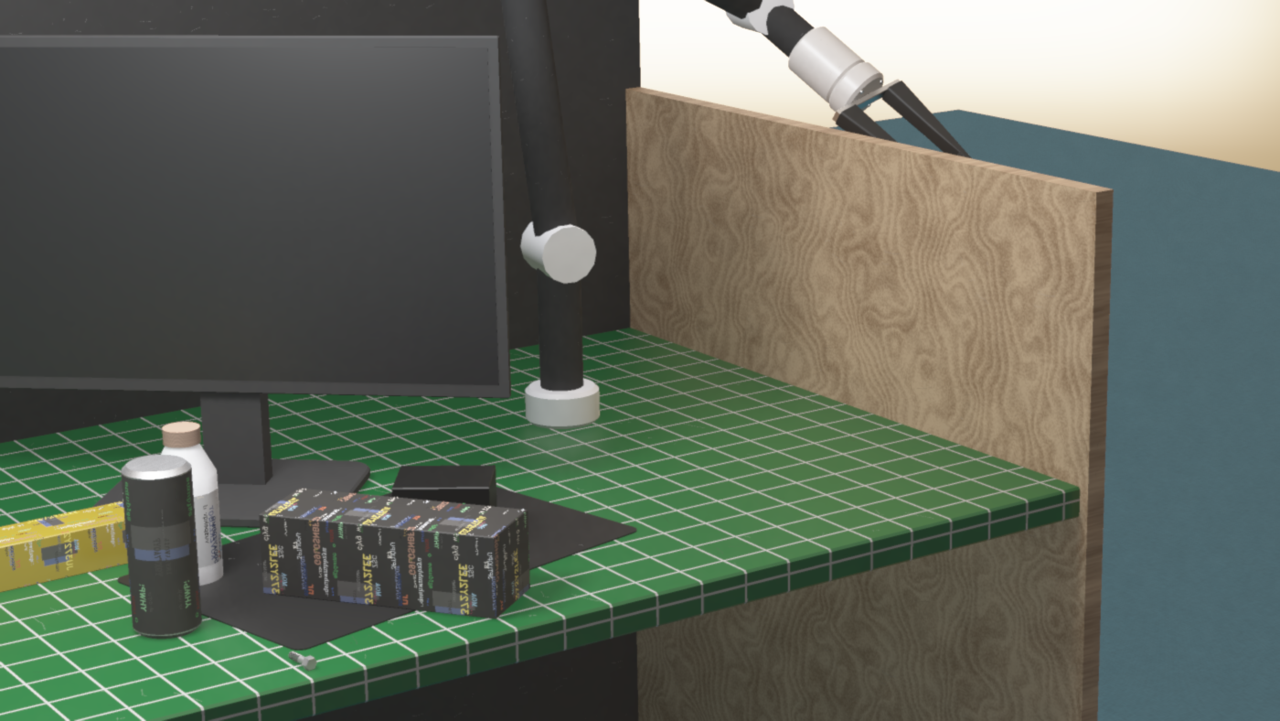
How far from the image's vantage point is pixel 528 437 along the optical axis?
97.04 inches

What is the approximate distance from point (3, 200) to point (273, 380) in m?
0.284

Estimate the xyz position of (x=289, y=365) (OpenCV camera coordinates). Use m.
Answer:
(-0.309, 0.004, 2.256)

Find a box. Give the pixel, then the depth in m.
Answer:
(396,552), 2.005 m

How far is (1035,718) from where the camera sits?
2.389 meters

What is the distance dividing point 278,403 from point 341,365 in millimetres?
367

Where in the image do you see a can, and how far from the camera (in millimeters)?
(162,546), 1943 millimeters

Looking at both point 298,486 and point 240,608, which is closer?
point 240,608

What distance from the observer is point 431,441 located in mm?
2459

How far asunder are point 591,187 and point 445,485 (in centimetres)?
74.2

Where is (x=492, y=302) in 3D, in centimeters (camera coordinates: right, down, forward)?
(-12.8, -5.0, 221.5)

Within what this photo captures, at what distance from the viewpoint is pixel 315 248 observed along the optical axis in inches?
87.56

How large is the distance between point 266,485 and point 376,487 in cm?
9.9

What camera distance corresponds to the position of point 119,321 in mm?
2267

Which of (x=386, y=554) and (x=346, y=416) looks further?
(x=346, y=416)

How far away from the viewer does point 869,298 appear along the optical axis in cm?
249.7

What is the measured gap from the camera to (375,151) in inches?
86.38

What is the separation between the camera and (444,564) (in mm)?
1993

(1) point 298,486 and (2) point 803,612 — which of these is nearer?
(1) point 298,486
